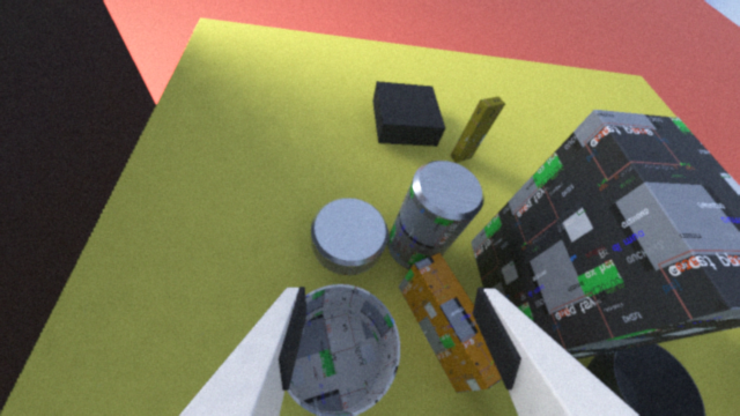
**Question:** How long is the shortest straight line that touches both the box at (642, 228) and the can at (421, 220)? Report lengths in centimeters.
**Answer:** approximately 4.3 centimetres

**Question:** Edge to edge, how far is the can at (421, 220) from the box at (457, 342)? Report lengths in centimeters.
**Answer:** approximately 0.5 centimetres

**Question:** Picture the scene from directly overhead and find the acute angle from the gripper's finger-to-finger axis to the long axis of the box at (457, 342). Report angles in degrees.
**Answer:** approximately 63 deg

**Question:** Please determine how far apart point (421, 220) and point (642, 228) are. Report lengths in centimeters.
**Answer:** approximately 14.8 centimetres

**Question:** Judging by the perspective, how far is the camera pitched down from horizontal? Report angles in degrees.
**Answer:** approximately 56 deg

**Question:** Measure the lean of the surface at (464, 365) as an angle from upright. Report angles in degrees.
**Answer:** approximately 0 deg

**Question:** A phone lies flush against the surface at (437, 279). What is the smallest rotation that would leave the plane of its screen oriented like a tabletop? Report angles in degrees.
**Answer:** approximately 0 deg

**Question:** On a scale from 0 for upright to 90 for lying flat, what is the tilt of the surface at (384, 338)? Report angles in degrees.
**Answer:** approximately 2 deg

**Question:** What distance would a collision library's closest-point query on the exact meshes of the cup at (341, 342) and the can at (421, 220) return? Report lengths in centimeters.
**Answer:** approximately 7.3 centimetres

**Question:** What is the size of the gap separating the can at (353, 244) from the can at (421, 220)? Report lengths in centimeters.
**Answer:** approximately 0.4 centimetres

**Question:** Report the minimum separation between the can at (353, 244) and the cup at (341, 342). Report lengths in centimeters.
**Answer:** approximately 3.6 centimetres

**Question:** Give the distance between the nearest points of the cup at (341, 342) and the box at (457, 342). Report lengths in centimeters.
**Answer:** approximately 4.6 centimetres

